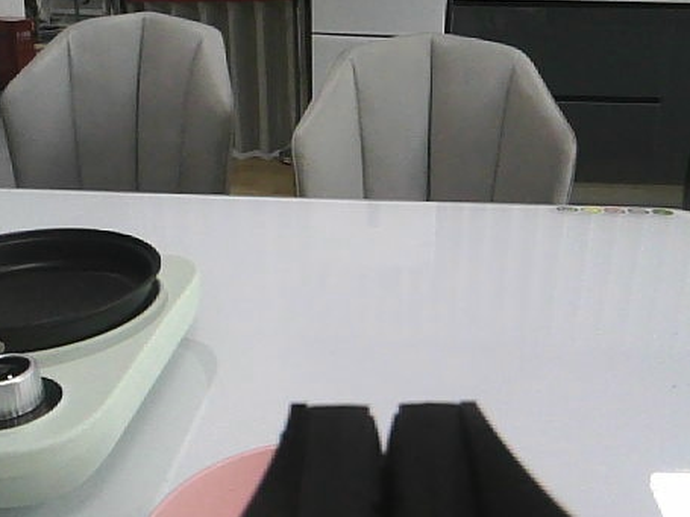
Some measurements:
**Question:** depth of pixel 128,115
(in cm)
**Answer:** 166.3

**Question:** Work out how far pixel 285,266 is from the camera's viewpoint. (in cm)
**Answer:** 72.9

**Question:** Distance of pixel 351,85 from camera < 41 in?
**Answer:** no

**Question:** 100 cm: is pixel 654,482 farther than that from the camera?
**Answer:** no

